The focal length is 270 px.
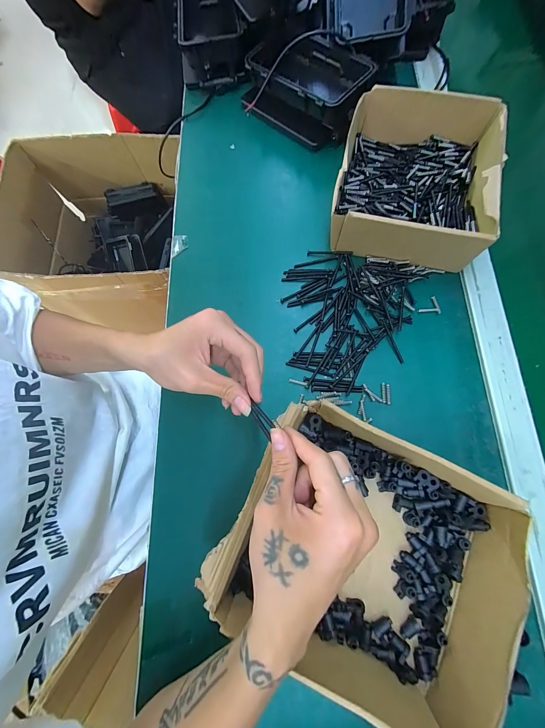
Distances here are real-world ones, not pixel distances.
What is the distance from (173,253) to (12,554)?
0.365 meters

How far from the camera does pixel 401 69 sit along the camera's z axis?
0.456 m

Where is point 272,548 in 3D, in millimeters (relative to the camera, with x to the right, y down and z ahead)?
(0, 115, 167)

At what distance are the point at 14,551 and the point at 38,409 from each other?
0.394ft

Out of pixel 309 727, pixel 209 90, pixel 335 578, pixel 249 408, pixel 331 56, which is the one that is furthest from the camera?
pixel 209 90

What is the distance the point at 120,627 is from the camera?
0.453m

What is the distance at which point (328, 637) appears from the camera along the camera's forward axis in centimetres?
24.5

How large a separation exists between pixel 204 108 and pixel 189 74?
0.052m

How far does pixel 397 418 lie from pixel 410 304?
148 mm

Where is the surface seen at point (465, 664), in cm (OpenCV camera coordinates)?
(16.9, 26.2, 23.4)

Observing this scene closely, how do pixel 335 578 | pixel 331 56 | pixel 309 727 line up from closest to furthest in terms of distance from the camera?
pixel 335 578
pixel 309 727
pixel 331 56

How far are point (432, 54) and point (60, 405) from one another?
0.772m

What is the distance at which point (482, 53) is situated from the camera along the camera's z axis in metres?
0.672

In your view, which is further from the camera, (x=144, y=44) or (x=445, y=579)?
(x=144, y=44)

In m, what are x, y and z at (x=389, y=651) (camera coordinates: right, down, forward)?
(0.110, 0.270, 0.252)

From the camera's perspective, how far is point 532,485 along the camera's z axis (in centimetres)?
29.5

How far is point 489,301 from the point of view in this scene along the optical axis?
0.349 meters

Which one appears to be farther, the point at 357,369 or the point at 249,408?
the point at 357,369

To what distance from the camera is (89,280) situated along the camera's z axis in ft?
2.071

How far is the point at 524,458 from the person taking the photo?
0.303m

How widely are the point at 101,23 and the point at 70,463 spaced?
3.177ft

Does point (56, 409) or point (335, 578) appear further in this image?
point (56, 409)

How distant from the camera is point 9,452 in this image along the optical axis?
223 millimetres
